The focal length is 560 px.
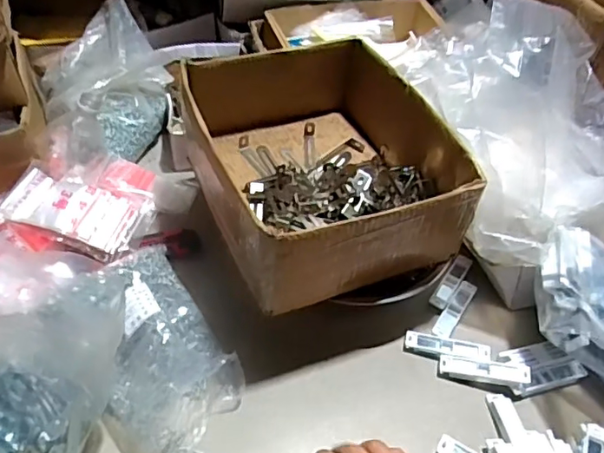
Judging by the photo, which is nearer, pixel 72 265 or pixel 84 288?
pixel 84 288

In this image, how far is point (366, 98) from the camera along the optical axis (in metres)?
0.742

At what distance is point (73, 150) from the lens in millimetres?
761

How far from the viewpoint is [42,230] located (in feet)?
2.181

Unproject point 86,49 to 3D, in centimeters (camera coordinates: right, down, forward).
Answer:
(-31.2, -25.5, 80.3)

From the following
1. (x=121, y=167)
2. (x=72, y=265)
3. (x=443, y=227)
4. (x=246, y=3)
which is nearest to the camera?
(x=443, y=227)

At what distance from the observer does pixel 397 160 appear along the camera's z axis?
0.720 meters

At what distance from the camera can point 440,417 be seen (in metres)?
0.585

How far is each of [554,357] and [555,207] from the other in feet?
0.547

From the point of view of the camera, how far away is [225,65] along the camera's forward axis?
0.679m

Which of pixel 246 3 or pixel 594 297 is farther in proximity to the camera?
pixel 246 3

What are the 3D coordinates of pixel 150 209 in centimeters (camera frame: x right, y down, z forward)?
(-19.3, -2.2, 70.8)

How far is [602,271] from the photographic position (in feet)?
1.951

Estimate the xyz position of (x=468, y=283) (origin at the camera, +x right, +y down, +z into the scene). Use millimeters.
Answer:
(206, 70, 688)

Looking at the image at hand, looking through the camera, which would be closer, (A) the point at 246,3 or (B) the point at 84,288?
(B) the point at 84,288

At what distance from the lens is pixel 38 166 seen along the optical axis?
709 millimetres

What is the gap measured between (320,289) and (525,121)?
0.302 metres

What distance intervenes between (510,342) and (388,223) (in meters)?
0.253

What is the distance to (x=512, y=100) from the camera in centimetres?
63.4

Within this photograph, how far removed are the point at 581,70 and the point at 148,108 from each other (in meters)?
0.586

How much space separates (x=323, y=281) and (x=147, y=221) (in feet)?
0.902

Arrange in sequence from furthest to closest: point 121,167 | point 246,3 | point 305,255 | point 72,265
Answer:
point 246,3
point 121,167
point 72,265
point 305,255

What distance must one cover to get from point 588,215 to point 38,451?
60.4cm
